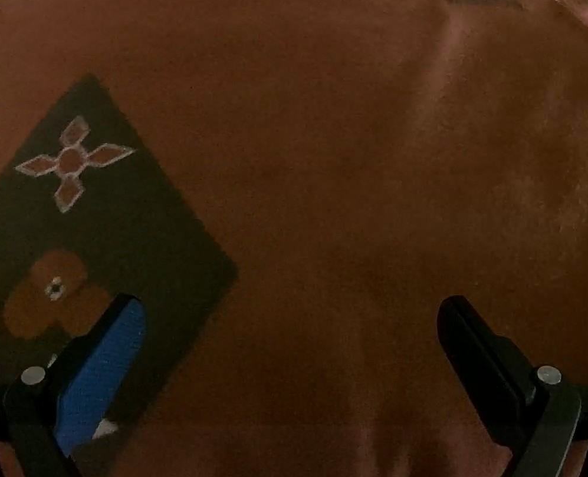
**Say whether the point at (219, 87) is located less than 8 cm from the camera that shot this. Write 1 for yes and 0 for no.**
0

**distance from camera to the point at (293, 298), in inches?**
Maybe 5.7 in.

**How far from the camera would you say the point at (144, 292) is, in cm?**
Maybe 14.5 cm.

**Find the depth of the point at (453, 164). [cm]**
Close to 16.8 cm.

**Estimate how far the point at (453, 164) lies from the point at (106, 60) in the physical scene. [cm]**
21.2 cm

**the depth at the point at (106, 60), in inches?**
That's 7.3 in.

